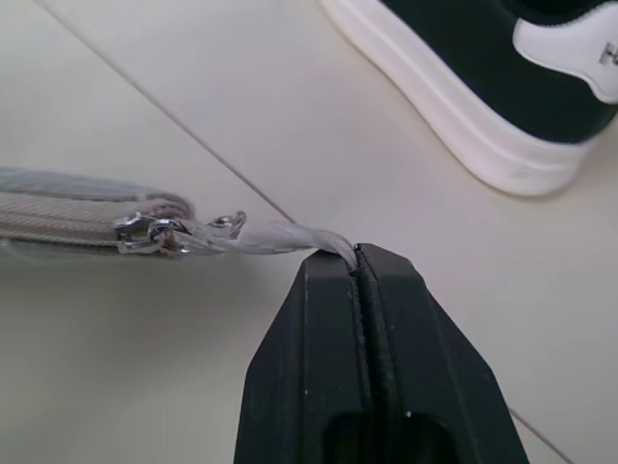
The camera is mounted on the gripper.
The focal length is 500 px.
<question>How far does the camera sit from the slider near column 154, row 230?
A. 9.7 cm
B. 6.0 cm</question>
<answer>A</answer>
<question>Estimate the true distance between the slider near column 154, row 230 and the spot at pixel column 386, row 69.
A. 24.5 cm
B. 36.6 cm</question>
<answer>A</answer>
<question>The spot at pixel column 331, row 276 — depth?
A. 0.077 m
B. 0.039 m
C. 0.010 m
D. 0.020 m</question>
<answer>A</answer>
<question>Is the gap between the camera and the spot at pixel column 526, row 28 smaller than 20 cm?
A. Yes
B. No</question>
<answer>B</answer>
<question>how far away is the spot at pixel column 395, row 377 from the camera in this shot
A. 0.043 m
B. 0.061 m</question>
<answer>B</answer>
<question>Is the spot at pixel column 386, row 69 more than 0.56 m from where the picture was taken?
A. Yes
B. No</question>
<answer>B</answer>
